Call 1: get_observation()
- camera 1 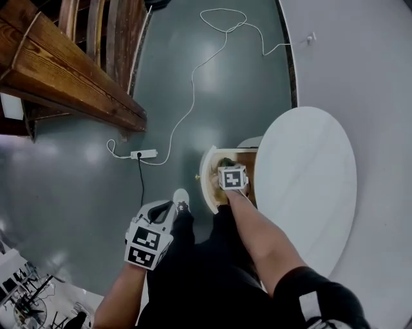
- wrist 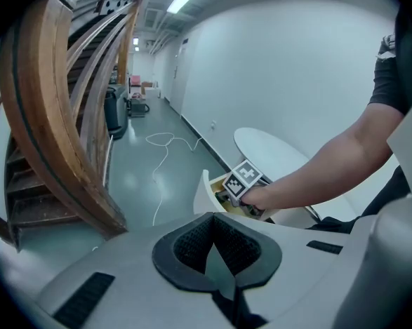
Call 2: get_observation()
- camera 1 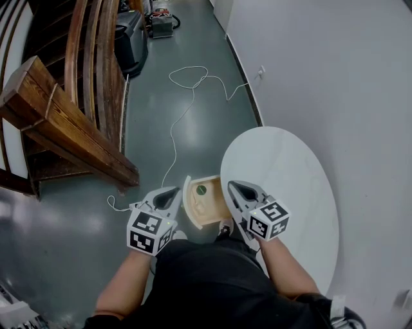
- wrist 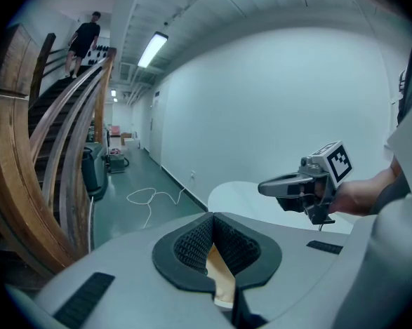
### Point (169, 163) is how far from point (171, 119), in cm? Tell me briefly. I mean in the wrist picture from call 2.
Straight-line distance, point (171, 119) to point (169, 163): 84.4 centimeters.

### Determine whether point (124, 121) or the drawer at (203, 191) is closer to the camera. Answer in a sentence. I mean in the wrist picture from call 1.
Comparing point (124, 121) with the drawer at (203, 191), the nearer to the camera is the drawer at (203, 191).

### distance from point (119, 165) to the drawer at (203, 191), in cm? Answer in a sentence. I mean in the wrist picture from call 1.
The vector from point (119, 165) to the drawer at (203, 191) has a length of 121.1 centimeters.

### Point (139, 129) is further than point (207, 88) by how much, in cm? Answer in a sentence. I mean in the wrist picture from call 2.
Point (139, 129) is farther from the camera than point (207, 88) by 311.0 centimeters.

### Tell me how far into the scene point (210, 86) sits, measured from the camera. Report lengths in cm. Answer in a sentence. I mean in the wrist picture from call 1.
The camera is separated from point (210, 86) by 132.3 centimeters.

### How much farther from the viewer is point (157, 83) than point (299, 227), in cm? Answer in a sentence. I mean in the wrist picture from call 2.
Measured from the camera, point (157, 83) sits behind point (299, 227) by 207.1 centimeters.

